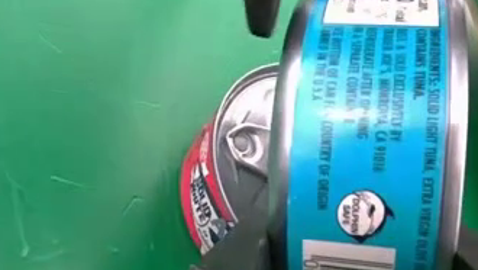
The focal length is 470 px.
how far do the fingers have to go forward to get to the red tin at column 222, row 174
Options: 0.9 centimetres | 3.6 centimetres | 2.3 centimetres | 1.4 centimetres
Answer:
3.6 centimetres
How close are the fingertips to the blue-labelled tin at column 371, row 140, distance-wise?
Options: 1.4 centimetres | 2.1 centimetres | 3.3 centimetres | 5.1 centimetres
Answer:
3.3 centimetres
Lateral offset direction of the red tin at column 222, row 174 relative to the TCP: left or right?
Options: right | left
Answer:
left
